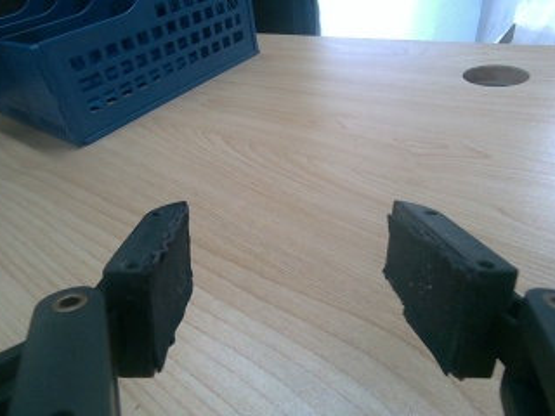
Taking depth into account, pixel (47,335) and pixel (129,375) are 0.02 metres apart.
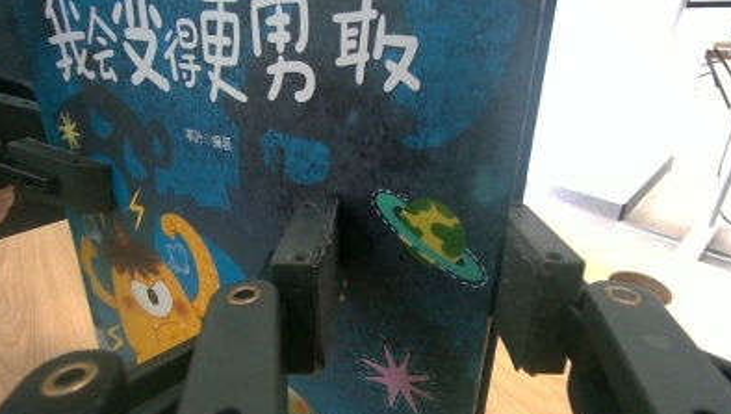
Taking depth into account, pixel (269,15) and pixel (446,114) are 0.05 metres apart.
